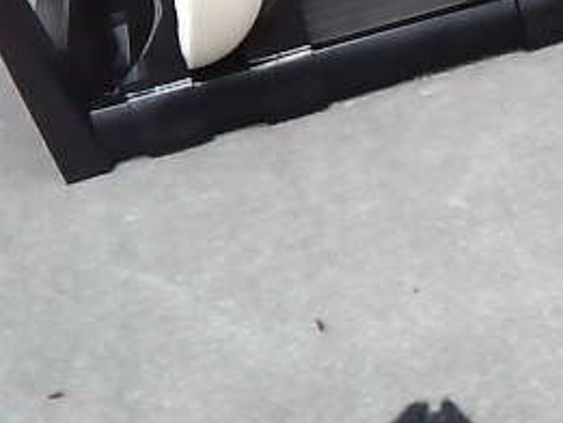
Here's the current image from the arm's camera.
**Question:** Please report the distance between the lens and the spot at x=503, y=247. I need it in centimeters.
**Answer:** 27.4 centimeters

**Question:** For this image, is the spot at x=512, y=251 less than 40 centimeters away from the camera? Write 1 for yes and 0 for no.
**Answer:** 1

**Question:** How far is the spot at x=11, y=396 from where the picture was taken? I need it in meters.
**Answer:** 0.280 meters

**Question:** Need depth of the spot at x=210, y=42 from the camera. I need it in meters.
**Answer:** 0.323 meters

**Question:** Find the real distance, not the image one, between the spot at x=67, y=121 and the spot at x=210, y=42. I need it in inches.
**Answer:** 2.2 inches

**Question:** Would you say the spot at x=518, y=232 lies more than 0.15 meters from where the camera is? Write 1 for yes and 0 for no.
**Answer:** 1

